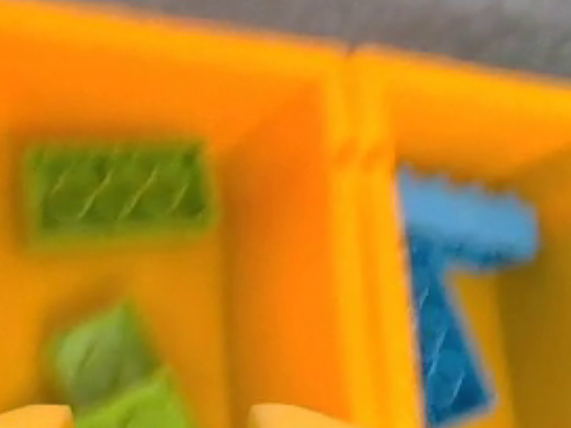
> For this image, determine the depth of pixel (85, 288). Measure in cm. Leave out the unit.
27.6
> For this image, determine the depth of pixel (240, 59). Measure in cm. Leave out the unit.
24.2
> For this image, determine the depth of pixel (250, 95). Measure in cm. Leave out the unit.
26.0
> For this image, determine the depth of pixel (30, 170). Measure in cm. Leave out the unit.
25.6
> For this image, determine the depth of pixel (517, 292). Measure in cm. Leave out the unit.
34.9
